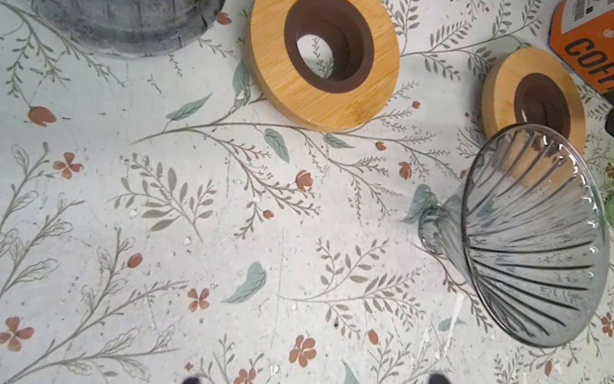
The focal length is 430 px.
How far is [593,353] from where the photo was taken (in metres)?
0.357

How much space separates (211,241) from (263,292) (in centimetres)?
4.1

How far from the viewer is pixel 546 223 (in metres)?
0.267

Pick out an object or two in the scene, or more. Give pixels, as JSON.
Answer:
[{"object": "grey glass dripper", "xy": [533, 238]}]

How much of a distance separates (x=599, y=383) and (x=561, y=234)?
17.2 cm

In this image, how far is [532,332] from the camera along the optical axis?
0.225 m

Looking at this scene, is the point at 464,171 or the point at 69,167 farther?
the point at 464,171

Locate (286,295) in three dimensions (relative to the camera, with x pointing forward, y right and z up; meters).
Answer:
(0.258, -0.012, -0.056)

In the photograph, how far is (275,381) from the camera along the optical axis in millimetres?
251

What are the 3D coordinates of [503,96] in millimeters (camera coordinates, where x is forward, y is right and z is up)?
(308, 144, 66)

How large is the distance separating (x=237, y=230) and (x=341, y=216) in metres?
0.069

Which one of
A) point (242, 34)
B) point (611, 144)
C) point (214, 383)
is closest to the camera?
point (214, 383)

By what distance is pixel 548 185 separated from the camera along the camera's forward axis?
260mm

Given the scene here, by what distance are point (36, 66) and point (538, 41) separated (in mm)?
380

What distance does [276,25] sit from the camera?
239 millimetres

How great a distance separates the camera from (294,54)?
242 mm

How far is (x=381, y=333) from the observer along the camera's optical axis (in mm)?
281

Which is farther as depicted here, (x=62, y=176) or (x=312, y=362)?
(x=312, y=362)
